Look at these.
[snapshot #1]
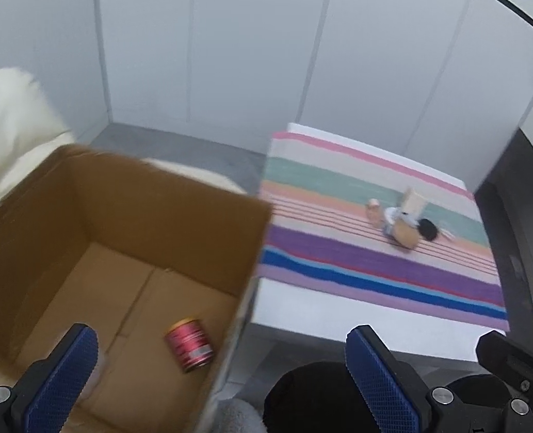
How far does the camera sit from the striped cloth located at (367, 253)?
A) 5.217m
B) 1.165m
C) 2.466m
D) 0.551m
D) 0.551m
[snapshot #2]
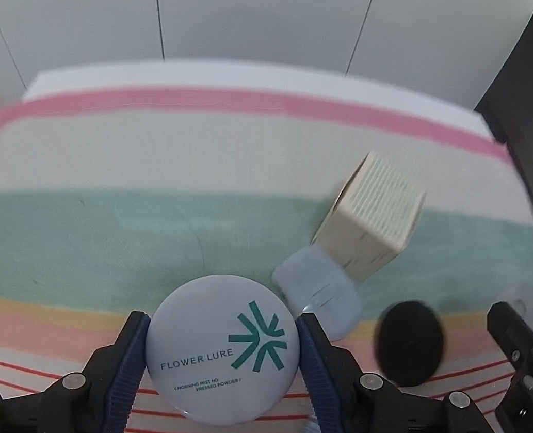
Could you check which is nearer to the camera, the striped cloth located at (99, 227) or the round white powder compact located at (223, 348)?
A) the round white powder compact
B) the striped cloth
A) the round white powder compact
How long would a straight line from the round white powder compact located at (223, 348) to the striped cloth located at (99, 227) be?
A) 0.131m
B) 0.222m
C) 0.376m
A) 0.131m
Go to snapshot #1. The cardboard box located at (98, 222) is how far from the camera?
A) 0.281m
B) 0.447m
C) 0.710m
B) 0.447m
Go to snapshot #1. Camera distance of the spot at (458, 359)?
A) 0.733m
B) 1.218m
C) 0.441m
C) 0.441m
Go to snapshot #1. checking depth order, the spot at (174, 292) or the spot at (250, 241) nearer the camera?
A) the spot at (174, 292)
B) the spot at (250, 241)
B) the spot at (250, 241)
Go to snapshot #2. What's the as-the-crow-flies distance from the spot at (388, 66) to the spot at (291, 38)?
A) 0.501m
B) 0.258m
B) 0.258m
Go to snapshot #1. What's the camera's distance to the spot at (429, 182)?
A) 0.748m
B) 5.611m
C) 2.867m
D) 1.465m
A) 0.748m
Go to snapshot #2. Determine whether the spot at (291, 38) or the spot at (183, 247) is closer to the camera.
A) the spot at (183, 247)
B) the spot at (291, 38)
A) the spot at (183, 247)
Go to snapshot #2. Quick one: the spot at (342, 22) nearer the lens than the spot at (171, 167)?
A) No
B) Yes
A) No
